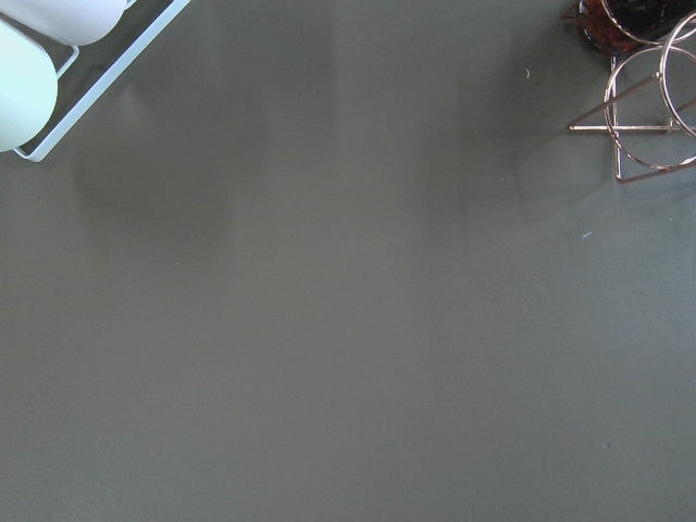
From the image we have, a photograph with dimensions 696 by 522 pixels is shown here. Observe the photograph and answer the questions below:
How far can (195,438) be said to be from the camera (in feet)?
1.277

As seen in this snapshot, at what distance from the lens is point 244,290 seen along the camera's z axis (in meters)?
0.393

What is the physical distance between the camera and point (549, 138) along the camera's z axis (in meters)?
0.410

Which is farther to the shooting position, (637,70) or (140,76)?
(637,70)

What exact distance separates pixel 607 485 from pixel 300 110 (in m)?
0.390

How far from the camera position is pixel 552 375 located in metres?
0.408

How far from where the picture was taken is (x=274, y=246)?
0.394 m

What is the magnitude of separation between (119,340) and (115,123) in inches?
6.56

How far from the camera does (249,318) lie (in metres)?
0.393

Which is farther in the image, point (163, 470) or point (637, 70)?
point (637, 70)

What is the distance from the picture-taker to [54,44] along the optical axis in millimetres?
380

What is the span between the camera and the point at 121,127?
38.7 cm

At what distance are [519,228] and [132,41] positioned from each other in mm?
331

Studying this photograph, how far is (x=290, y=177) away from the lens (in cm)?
39.5

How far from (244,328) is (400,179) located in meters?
0.170

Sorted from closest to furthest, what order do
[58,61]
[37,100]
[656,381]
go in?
[37,100]
[58,61]
[656,381]

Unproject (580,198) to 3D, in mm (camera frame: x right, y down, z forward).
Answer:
(188, -53, 411)

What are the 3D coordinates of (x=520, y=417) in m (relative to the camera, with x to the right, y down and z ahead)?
(0.138, 0.123, 0.406)

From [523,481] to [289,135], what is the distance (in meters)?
0.332

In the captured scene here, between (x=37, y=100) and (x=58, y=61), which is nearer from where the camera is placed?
(x=37, y=100)

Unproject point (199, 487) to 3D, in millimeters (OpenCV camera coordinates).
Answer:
(-115, 172, 389)

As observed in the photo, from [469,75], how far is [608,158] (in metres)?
0.133

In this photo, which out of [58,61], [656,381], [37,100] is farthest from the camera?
[656,381]
